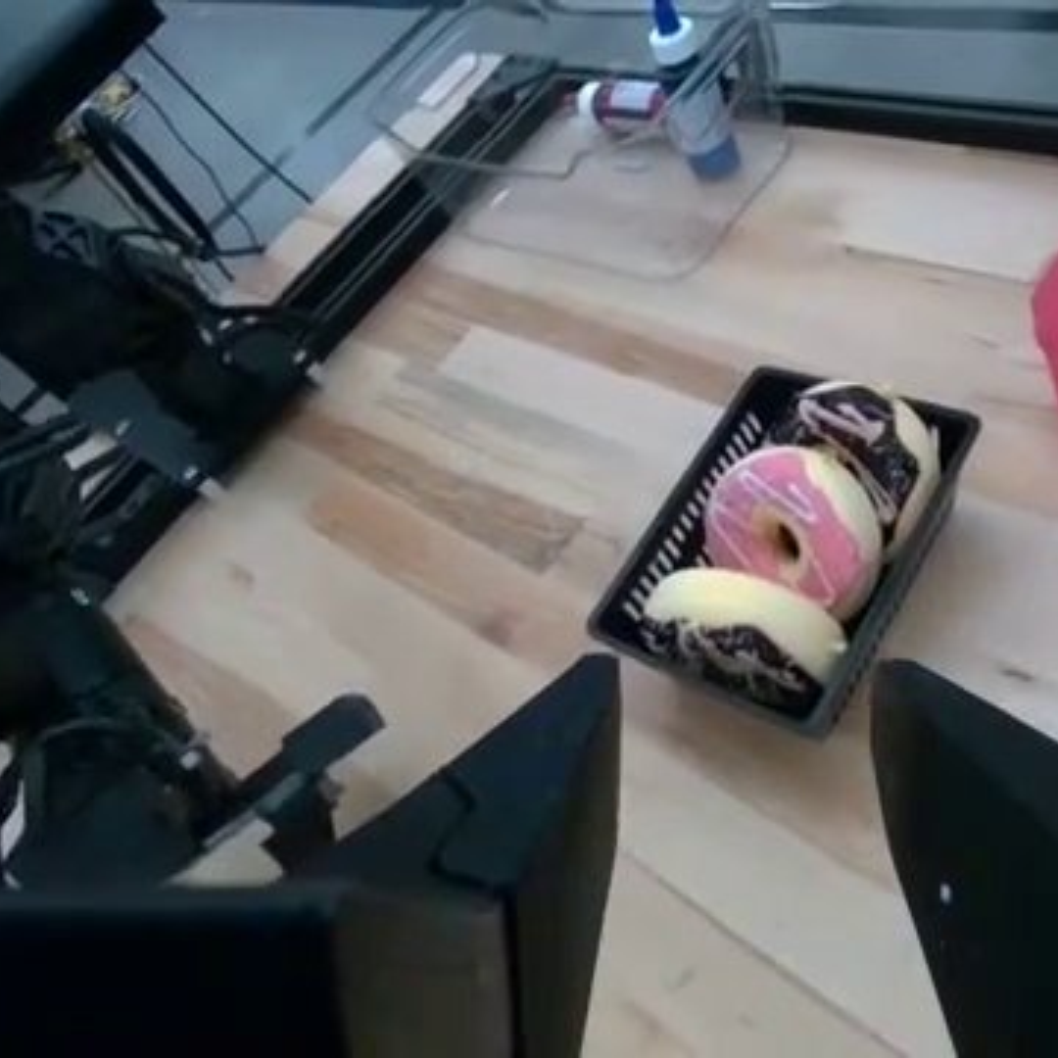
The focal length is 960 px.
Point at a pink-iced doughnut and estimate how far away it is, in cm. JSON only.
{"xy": [792, 527], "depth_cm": 39.9}
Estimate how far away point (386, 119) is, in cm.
80.8
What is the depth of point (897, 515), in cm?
39.5
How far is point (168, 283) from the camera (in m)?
0.594
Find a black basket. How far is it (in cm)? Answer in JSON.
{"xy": [668, 548], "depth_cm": 43.1}
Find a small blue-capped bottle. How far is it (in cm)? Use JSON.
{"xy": [700, 130], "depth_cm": 59.4}
